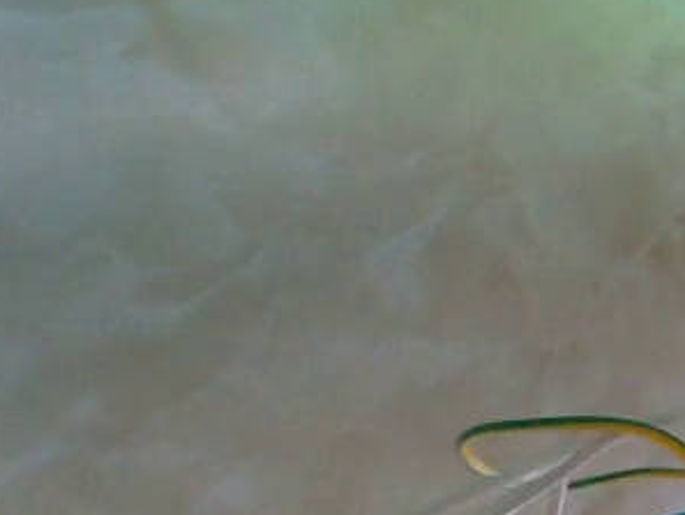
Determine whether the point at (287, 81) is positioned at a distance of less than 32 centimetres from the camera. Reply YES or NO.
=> YES
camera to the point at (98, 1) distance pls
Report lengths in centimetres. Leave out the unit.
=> 16.5
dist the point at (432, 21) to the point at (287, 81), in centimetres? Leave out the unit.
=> 3.6
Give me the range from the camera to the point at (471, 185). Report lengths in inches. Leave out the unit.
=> 7.1
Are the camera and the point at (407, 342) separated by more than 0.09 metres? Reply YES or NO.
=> YES
